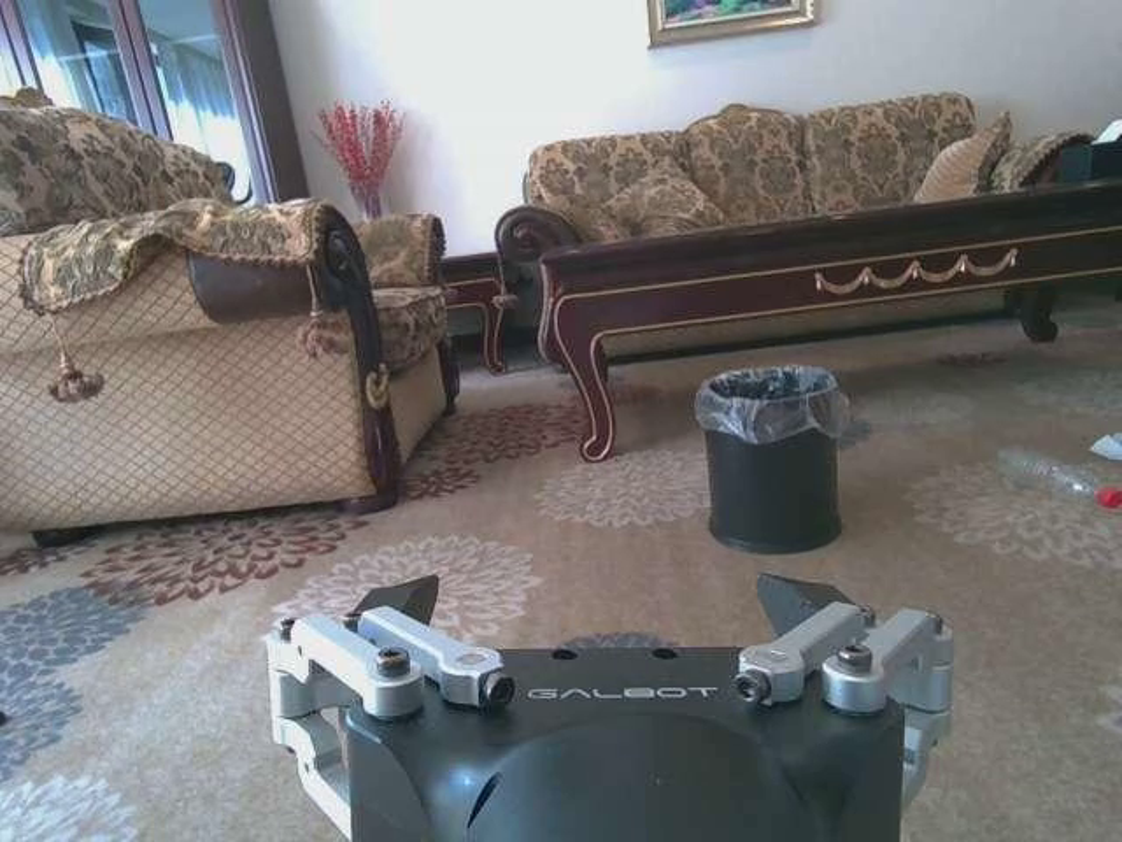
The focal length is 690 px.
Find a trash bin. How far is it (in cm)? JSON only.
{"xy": [774, 421], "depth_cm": 106.0}
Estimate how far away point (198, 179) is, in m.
2.043
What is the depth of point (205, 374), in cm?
147.0
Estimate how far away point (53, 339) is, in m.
1.340
